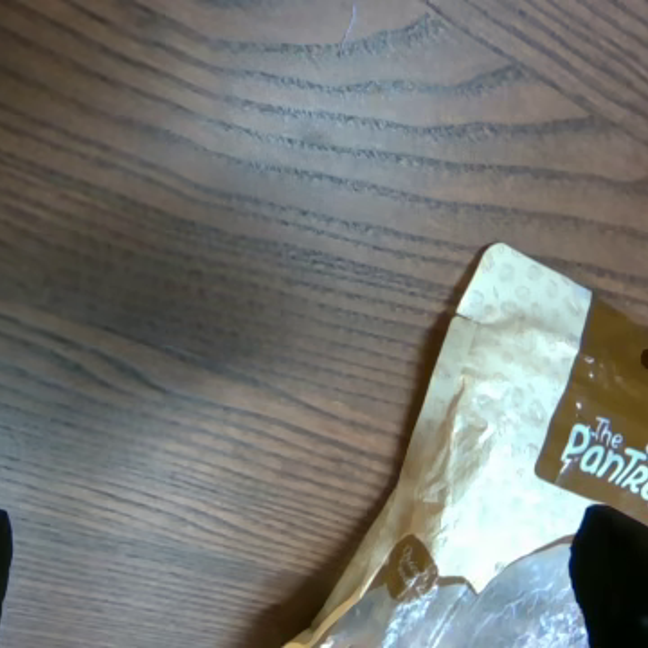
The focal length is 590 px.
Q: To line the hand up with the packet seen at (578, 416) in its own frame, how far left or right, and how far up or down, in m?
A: 0.100 right, then 0.041 down
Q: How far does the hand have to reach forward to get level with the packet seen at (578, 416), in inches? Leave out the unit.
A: 3.6
